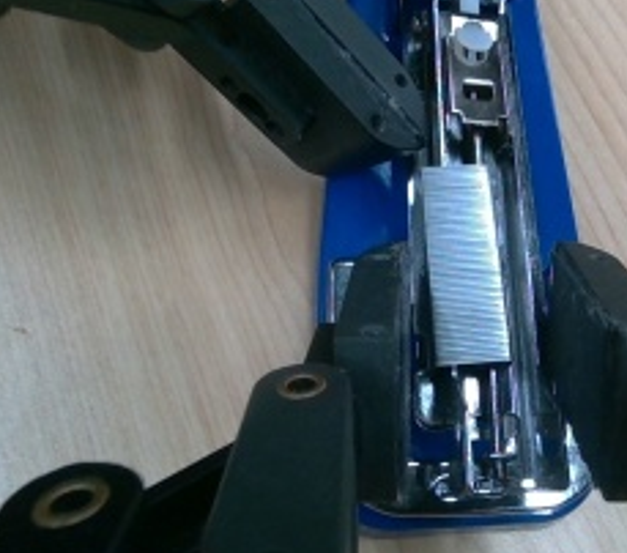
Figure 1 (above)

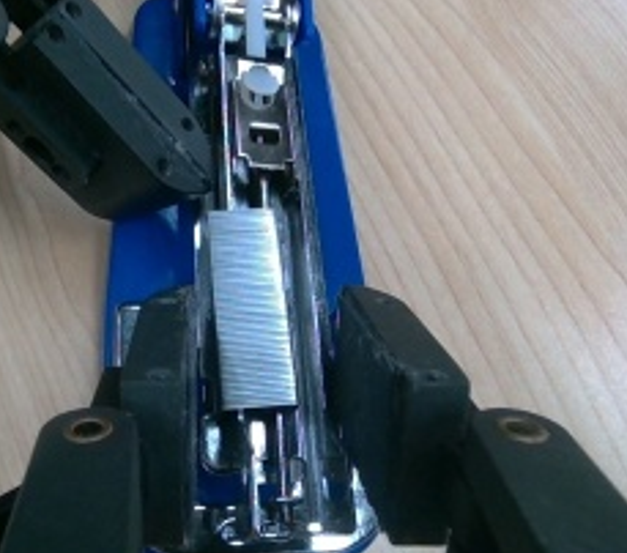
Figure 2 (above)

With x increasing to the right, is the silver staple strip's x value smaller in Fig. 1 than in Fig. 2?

no

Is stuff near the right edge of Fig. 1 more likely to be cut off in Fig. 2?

no

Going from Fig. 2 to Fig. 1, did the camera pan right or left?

left

